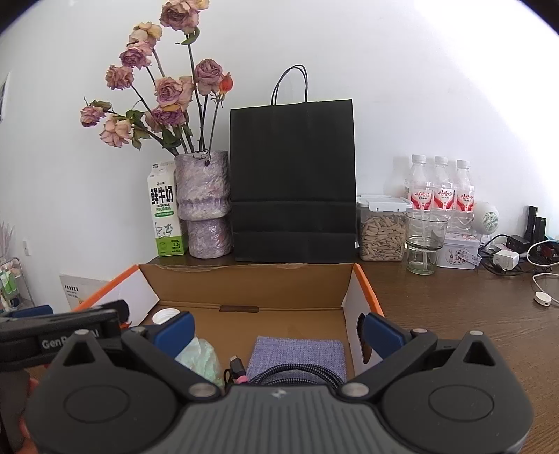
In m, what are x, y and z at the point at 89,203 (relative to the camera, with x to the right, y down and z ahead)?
(-0.686, -0.176, 0.741)

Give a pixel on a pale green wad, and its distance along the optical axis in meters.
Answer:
(203, 360), 0.190 meters

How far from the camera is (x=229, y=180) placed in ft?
1.854

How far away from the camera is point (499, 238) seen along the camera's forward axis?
0.513m

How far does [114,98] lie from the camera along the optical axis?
59.4 cm

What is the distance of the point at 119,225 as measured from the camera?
0.742 m

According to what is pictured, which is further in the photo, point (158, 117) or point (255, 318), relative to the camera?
point (158, 117)

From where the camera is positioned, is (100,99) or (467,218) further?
(100,99)

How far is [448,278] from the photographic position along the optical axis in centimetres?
41.9

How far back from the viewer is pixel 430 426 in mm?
38

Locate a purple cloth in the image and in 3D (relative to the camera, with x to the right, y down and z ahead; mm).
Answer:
(297, 353), at (18, 109, 266)

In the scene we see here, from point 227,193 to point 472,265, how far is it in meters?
0.562

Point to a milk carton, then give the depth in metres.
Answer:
(164, 210), 0.583 metres

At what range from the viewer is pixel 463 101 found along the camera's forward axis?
449 mm

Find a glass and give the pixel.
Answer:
(425, 241)

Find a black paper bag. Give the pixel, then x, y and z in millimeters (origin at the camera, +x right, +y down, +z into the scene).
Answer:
[293,182], at (27, -138, 500)

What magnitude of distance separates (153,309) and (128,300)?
0.053 m

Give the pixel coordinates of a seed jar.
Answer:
[383, 231]

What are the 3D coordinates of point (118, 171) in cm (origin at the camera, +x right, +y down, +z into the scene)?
(-51.0, -25.5, 67.8)

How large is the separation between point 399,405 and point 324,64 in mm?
660

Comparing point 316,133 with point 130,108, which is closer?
point 316,133

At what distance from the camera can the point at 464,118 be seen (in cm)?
46.4

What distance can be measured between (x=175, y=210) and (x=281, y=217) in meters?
0.264
